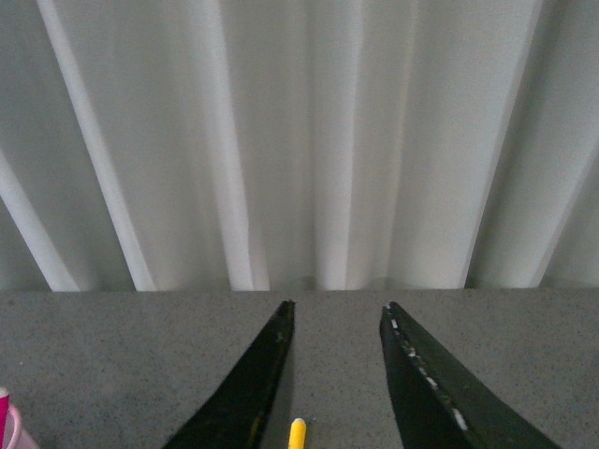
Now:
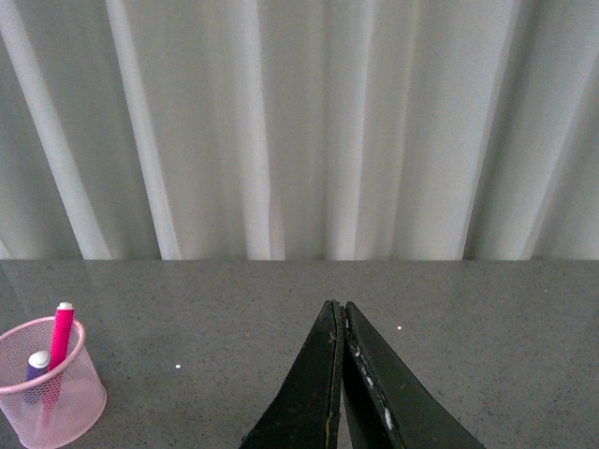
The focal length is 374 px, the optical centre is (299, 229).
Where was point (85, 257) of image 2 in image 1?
[52, 290]
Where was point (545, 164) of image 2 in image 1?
[560, 189]
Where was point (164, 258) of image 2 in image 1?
[137, 289]
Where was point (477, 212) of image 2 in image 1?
[482, 237]
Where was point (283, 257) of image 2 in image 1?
[267, 287]
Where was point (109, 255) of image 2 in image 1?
[76, 287]
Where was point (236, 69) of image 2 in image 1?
[203, 86]
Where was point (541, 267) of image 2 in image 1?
[551, 298]
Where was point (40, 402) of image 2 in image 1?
out of view
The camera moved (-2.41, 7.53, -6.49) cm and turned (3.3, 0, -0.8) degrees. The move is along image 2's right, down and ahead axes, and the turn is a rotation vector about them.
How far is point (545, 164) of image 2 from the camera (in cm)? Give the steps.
Match in image 1: (560, 189)
Lens distortion: small
Without the rotation = (560, 189) rotated by (-3.3, 0, 0.8) degrees = (559, 214)
Disparity in y = 214 − 164 = 50 px
Pixels from centre = 214 − 229 = -15 px
Depth = (focal length × move down − pixels from centre × move ahead) ÷ disparity = (374 × 7.53 − (-15) × (-6.49)) ÷ 50 = (2816.22 − 97.35) ÷ 50 = 2718.87 ÷ 50 = 54.4 cm
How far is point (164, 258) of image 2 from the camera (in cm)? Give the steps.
Match in image 1: (137, 289)
Lens distortion: small
Without the rotation = (137, 289) rotated by (-3.3, 0, 0.8) degrees = (134, 309)
Disparity in y = 309 − 258 = 51 px
Pixels from centre = 309 − 229 = 80 px
Depth = (focal length × move down − pixels from centre × move ahead) ÷ disparity = (374 × 7.53 − 80 × (-6.49)) ÷ 51 = (2816.22 − (-519.2)) ÷ 51 = 3335.42 ÷ 51 = 65.4 cm
